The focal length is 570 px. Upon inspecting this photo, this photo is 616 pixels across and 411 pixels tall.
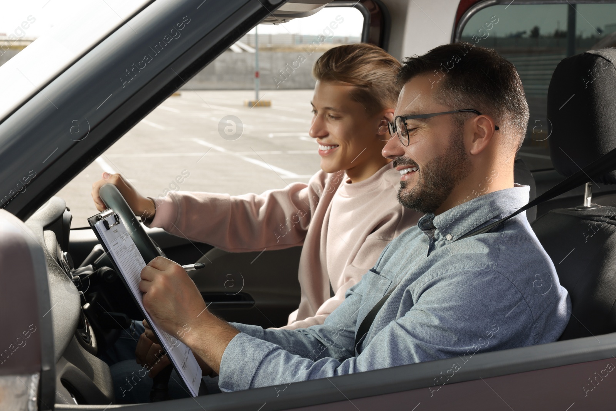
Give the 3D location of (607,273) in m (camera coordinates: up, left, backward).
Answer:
(-0.17, -0.75, -1.43)

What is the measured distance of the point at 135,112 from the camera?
35.6 inches

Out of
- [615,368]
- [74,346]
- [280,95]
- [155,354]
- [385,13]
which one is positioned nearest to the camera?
[615,368]

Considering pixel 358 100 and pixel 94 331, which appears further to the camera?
pixel 358 100

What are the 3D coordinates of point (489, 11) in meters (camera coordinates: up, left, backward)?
(0.78, -0.73, -2.29)

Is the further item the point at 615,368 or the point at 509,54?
the point at 509,54

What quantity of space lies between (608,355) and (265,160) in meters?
10.2

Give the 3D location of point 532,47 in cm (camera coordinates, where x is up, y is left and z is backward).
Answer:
(91, -130, -329)

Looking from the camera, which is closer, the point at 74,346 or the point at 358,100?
the point at 74,346

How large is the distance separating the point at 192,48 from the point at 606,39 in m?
2.03

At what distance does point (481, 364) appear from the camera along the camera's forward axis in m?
1.03

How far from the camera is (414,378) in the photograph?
0.99m

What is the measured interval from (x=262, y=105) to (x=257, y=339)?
2219 cm

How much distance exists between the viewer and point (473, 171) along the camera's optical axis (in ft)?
4.70

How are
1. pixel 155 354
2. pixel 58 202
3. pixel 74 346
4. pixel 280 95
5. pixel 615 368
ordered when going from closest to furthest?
pixel 615 368 < pixel 74 346 < pixel 155 354 < pixel 58 202 < pixel 280 95

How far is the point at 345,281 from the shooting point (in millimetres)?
1916

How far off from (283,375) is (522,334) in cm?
52

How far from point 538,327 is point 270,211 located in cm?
134

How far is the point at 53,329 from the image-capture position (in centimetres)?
72

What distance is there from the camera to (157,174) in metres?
9.55

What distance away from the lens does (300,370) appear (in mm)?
1126

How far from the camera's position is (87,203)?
6.18 m

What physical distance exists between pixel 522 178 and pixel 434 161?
3.33 ft
